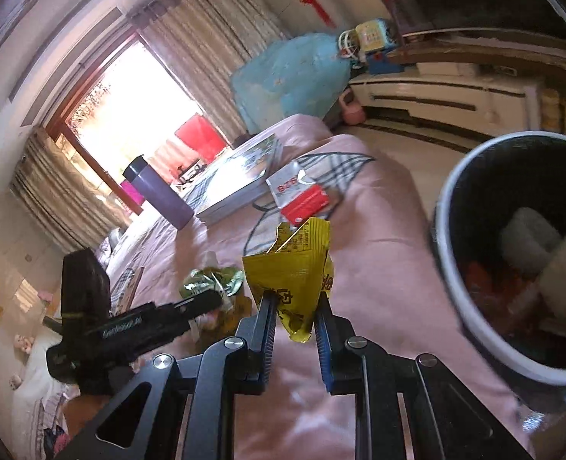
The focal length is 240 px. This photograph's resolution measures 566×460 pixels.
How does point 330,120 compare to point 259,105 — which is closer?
point 330,120

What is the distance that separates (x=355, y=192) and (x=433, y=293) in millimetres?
135

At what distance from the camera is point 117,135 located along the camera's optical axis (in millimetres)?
2651

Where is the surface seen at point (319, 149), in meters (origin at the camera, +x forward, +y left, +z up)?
(0.356, -0.057, 0.128)

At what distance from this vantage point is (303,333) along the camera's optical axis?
106 millimetres

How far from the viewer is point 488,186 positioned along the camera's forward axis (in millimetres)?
147

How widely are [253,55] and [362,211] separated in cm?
247.0

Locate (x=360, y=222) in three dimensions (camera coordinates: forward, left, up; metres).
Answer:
(0.200, -0.068, 0.007)

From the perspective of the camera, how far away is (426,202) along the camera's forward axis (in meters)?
0.77

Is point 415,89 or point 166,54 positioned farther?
point 166,54

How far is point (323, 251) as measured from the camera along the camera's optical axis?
0.11m

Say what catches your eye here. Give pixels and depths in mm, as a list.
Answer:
- yellow wrapper (293,269): 107 mm

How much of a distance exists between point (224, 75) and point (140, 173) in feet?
6.81

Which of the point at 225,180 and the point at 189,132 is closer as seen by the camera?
the point at 225,180

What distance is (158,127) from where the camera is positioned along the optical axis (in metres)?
2.88

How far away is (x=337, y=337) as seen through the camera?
0.08 metres

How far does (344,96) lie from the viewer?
1.39 m

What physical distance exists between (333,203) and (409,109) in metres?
1.17
